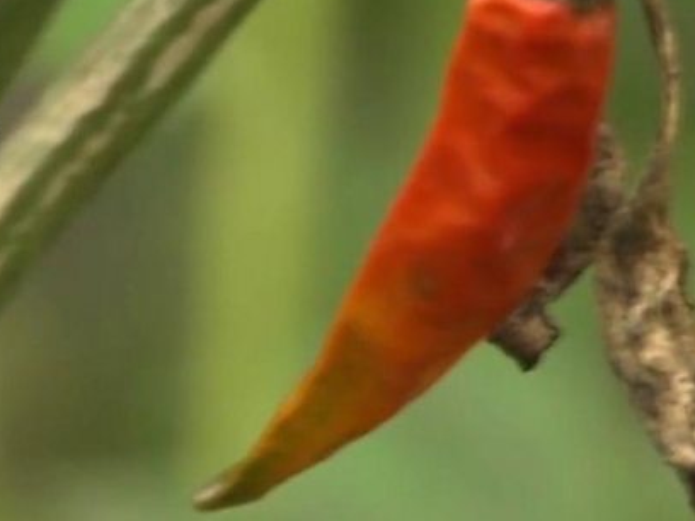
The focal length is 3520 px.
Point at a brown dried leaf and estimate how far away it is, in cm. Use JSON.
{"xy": [566, 259], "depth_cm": 28.5}
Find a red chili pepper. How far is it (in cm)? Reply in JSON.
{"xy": [452, 223], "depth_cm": 28.2}
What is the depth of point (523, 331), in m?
0.28
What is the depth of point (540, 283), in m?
0.28
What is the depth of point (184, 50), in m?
0.26
